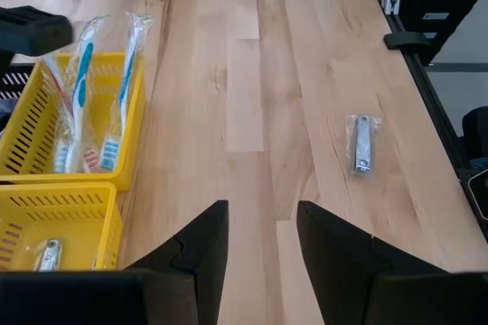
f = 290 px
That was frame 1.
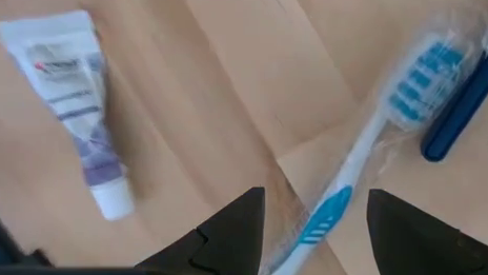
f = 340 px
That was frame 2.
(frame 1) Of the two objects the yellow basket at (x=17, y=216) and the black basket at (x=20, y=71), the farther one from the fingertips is the black basket.
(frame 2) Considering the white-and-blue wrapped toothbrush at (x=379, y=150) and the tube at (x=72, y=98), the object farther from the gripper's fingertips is the tube.
